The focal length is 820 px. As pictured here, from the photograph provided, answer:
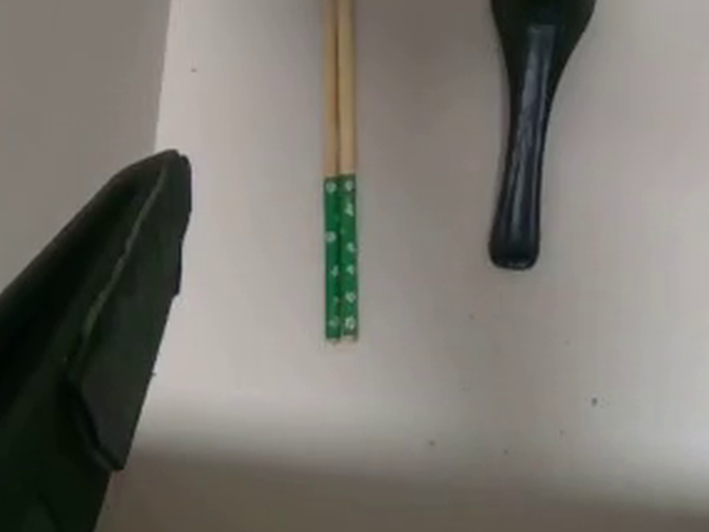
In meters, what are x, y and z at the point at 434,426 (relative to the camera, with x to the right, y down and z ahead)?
(0.036, 0.071, 0.374)

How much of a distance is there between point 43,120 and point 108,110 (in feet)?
0.154

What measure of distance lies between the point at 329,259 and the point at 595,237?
12.1cm

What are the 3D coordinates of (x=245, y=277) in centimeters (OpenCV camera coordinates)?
(-4.9, 0.4, 38.4)

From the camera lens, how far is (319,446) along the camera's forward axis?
0.382 m

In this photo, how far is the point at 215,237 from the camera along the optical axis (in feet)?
1.262

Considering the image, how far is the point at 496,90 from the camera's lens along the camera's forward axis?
369 millimetres

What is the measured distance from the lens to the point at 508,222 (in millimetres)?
359

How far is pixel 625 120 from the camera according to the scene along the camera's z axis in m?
0.359

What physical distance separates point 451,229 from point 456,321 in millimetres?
42

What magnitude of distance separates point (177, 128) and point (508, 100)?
153 millimetres

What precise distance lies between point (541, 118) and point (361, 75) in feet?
0.283

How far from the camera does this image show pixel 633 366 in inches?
14.11

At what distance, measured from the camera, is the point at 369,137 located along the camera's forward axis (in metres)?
0.377

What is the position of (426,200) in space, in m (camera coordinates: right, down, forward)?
(0.033, -0.031, 0.374)

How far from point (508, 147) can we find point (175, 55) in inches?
6.27

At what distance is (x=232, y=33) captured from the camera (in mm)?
379

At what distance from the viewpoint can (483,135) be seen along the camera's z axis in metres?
0.370
